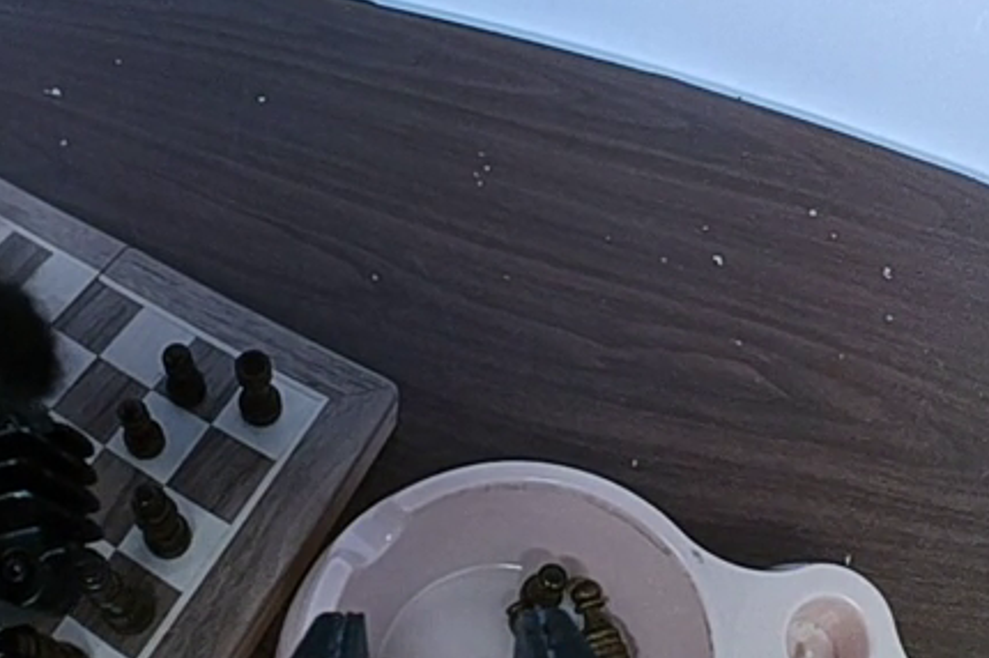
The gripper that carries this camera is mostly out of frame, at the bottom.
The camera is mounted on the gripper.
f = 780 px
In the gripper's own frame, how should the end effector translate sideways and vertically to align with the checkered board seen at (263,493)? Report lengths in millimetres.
63 to the left / 109 down
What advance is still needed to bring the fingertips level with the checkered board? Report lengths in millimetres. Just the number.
145
